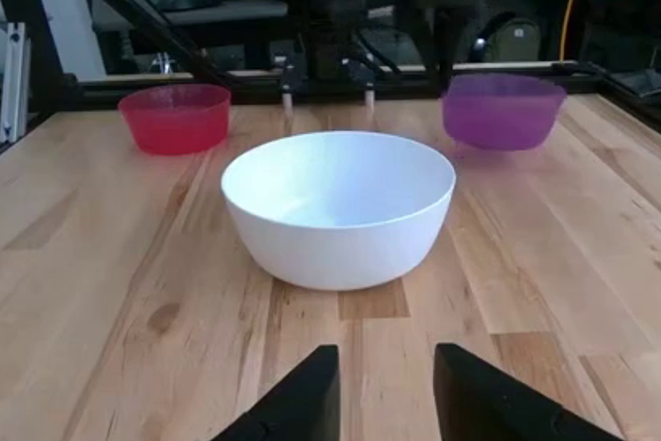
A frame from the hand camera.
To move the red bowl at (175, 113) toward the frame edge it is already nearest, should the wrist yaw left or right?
Right
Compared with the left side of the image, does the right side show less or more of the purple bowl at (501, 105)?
More
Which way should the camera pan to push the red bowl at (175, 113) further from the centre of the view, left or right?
Right
